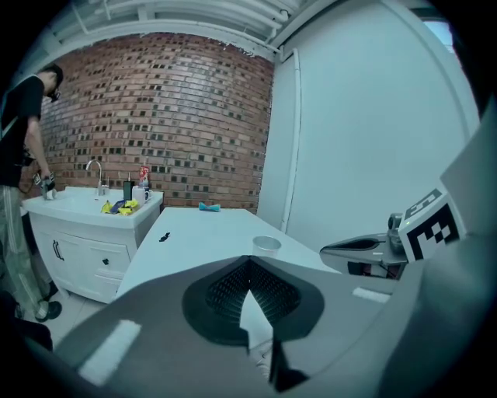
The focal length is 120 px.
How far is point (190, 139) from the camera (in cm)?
78.5
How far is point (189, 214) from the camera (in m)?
0.636
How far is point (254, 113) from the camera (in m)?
0.945
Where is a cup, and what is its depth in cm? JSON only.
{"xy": [265, 245], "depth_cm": 31.2}
